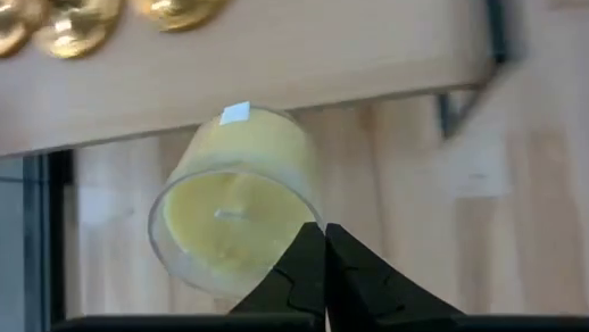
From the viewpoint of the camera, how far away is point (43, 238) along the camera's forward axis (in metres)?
0.403

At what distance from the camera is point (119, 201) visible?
38.8cm

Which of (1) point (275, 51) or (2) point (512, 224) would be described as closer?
(1) point (275, 51)

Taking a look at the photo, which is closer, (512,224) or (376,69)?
(376,69)

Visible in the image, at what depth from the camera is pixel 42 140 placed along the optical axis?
0.234m

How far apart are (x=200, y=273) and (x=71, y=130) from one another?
16.2cm

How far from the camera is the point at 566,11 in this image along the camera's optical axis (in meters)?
0.293

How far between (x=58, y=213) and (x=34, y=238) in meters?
0.039

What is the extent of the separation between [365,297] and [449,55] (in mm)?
144

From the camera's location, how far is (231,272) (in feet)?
0.404

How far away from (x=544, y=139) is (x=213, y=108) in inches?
9.99

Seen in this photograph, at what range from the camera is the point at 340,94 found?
18.4cm

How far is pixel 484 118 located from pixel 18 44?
34.8cm

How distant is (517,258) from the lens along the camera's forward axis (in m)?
0.283

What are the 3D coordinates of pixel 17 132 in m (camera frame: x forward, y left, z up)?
(0.241, 0.184, 0.022)

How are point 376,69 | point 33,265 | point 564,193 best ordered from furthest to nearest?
point 33,265 > point 564,193 > point 376,69

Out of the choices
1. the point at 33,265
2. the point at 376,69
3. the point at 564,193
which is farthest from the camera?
the point at 33,265

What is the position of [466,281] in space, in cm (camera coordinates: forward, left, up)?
(29.1, -13.7, -9.2)

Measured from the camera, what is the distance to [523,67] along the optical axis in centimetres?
29.7

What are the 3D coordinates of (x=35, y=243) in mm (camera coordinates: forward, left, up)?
(404, 291, -88)

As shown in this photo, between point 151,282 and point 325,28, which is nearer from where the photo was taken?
point 325,28

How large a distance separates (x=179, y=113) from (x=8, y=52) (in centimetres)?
14.3

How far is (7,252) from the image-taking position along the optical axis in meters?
0.412
